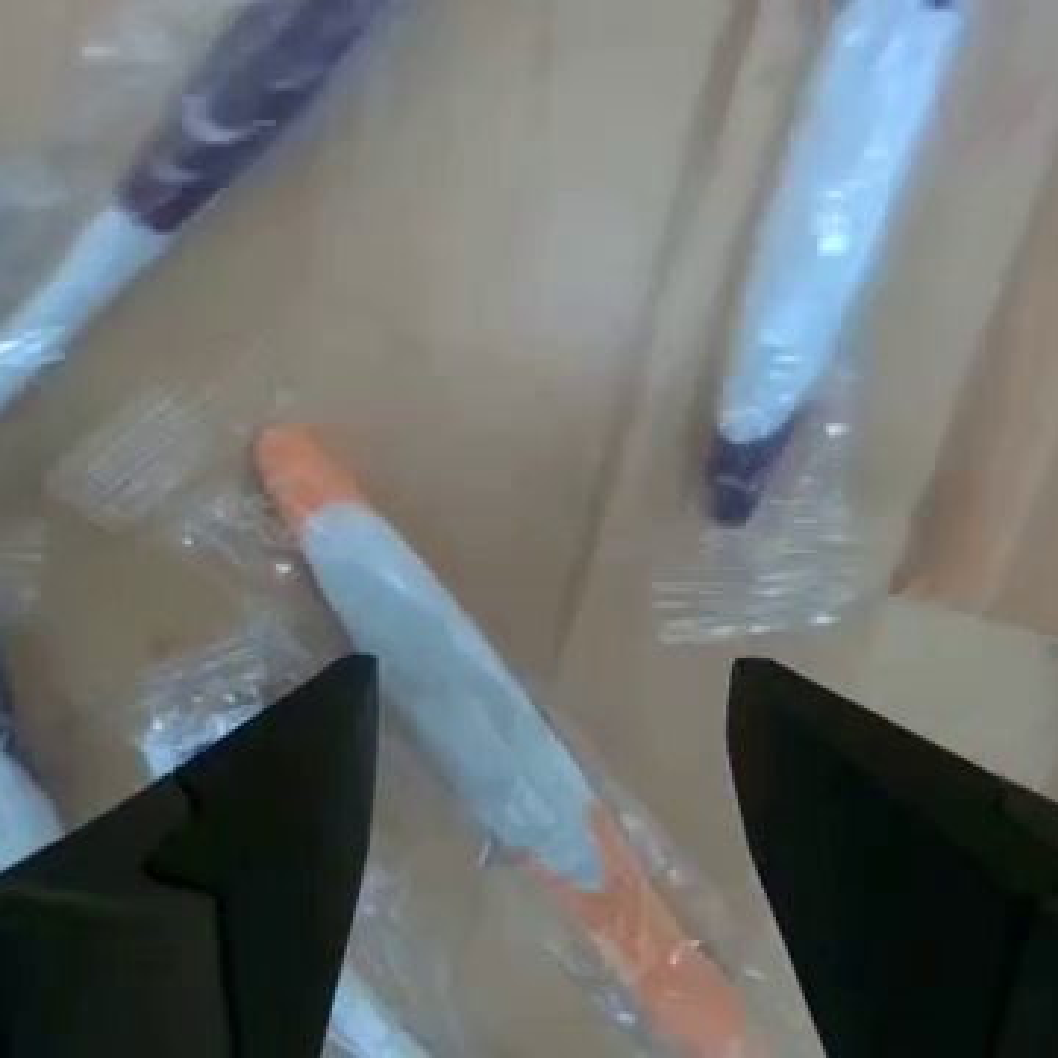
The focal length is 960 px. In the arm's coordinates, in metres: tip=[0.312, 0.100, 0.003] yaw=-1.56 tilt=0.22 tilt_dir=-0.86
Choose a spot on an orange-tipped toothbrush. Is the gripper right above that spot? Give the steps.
Orange-tipped toothbrush: at (495, 747)
Going straight down, the gripper lands at: (522, 649)
Gap right in the image ≈ -0.004 m
Gap up in the image ≈ -0.012 m
Image right, in the arm's axes = (cos(yaw), sin(yaw)) = (cos(-1.56), sin(-1.56)) = (0.011, -1.000)
Image up, in the arm's axes = (-sin(yaw), cos(yaw)) = (1.000, 0.011)
Move = gap right × image right + gap up × image up = -0.004 × (0.011, -1.000) + (-0.012) × (1.000, 0.011) = (-0.012, 0.004) m
Target = tip + move = (0.312, 0.100) + (-0.012, 0.004) = (0.300, 0.104) m
Distance to move = √((-0.012)² + 0.004²) = 0.013 m
Lined up (within 0.02 m)? 0.013 < 0.02, so yes
